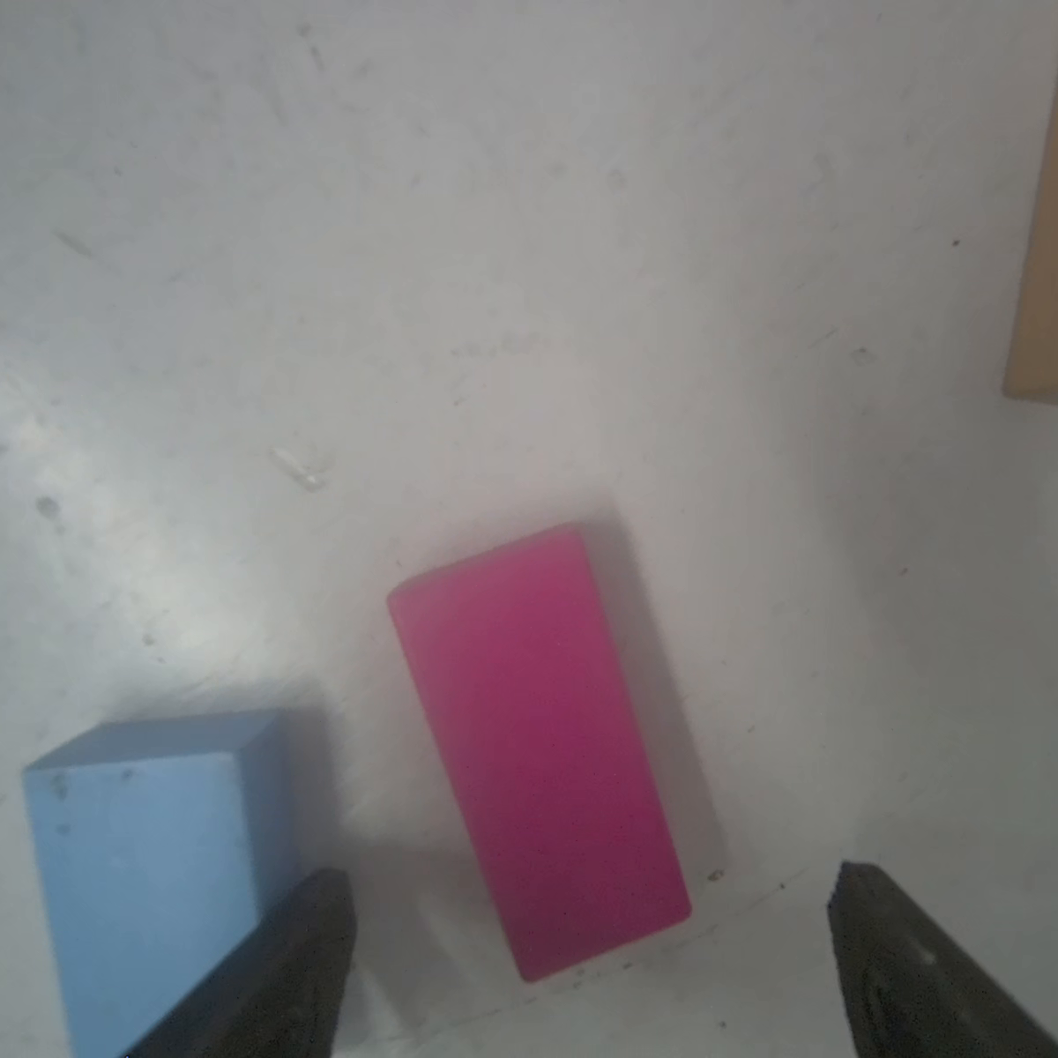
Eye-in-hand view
Q: Could you tell me the width of the magenta rectangular block at (x=500, y=619)?
A: In reality, the magenta rectangular block at (x=500, y=619) is 29 mm wide.
Q: From the image, estimate how long the magenta rectangular block at (x=500, y=619) really is.
A: In real life, the magenta rectangular block at (x=500, y=619) is about 62 mm long.
Q: How distant is the magenta rectangular block at (x=500, y=619) from the light blue block at (x=159, y=806)?
A: The distance of the light blue block at (x=159, y=806) from the magenta rectangular block at (x=500, y=619) is about 51 mm.
